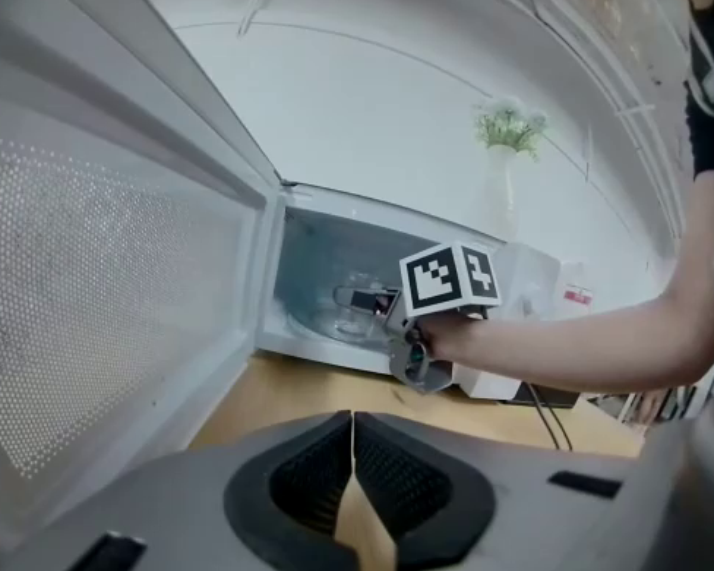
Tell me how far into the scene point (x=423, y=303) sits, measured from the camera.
Around 209 mm.

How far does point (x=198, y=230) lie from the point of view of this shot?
Around 134 mm.

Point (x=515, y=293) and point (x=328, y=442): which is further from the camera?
Point (x=515, y=293).

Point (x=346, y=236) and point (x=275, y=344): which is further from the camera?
Point (x=346, y=236).

